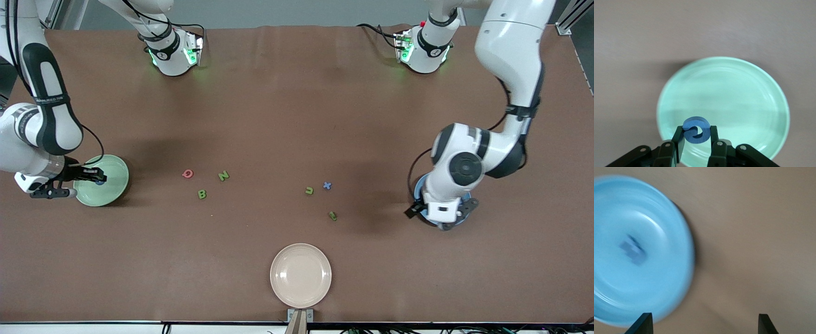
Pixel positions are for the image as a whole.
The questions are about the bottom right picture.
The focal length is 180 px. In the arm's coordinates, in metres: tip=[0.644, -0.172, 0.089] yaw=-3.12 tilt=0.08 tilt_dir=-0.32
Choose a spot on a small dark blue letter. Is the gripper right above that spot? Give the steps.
Small dark blue letter: at (633, 250)
Where the gripper would land: (714, 295)
Error right in the image ~ -0.112 m
Error up in the image ~ 0.065 m
Image right, in the arm's axes = (cos(yaw), sin(yaw)) = (cos(-3.12), sin(-3.12)) = (-1.000, -0.022)
Image up, in the arm's axes = (-sin(yaw), cos(yaw)) = (0.022, -1.000)
Move = error right * image right + error up * image up = -0.112 * (-1.000, -0.022) + 0.065 * (0.022, -1.000) = (0.113, -0.063) m
Goal = tip + move = (0.644, -0.172) + (0.113, -0.063) = (0.757, -0.235) m
Length of the move = sqrt(0.113**2 + (-0.063)**2) = 0.129 m
Lined up (within 0.02 m)? 0.129 >= 0.02, so no
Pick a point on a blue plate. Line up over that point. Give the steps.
Blue plate: at (608, 282)
Where the gripper would land: (714, 295)
Error right in the image ~ -0.156 m
Error up in the image ~ 0.019 m
Image right, in the arm's axes = (cos(yaw), sin(yaw)) = (cos(-3.12), sin(-3.12)) = (-1.000, -0.022)
Image up, in the arm's axes = (-sin(yaw), cos(yaw)) = (0.022, -1.000)
Move = error right * image right + error up * image up = -0.156 * (-1.000, -0.022) + 0.019 * (0.022, -1.000) = (0.156, -0.016) m
Goal = tip + move = (0.644, -0.172) + (0.156, -0.016) = (0.800, -0.188) m
Length of the move = sqrt(0.156**2 + (-0.016)**2) = 0.157 m
Lined up already (within 0.02 m)? 0.157 >= 0.02, so no
